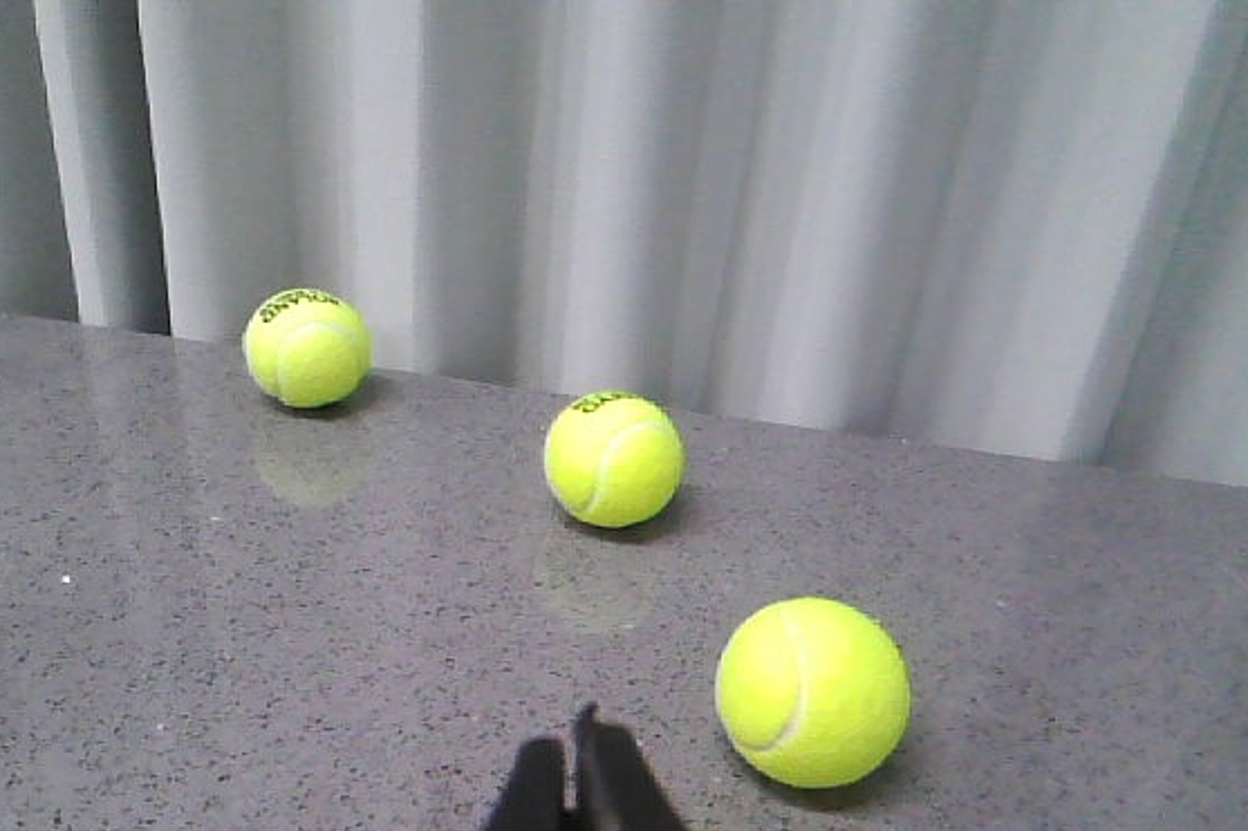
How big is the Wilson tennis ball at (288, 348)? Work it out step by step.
Actual size ≈ 6.9 cm
Endpoints: (243, 348), (370, 348)
Size in the image = 370 - 243 = 127 px
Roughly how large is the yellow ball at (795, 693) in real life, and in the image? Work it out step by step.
Actual size ≈ 6.6 cm
Endpoints: (715, 693), (908, 693)
Size in the image = 908 - 715 = 193 px
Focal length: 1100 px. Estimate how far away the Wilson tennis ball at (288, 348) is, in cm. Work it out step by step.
Distance from the camera = focal length * actual size / size in the image = 1100 * 6.9 / 127 = 59.8 cm
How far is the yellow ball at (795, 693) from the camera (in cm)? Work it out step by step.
Distance from the camera = focal length * actual size / size in the image = 1100 * 6.6 / 193 = 37.6 cm
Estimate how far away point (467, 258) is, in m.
0.673
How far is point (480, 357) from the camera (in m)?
0.711
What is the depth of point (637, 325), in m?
0.664
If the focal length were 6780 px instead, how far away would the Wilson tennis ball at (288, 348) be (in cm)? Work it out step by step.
Distance from the camera = focal length * actual size / size in the image = 6780 * 6.9 / 127 = 368.4 cm
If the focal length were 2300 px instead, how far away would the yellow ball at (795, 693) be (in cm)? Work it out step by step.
Distance from the camera = focal length * actual size / size in the image = 2300 * 6.6 / 193 = 78.7 cm
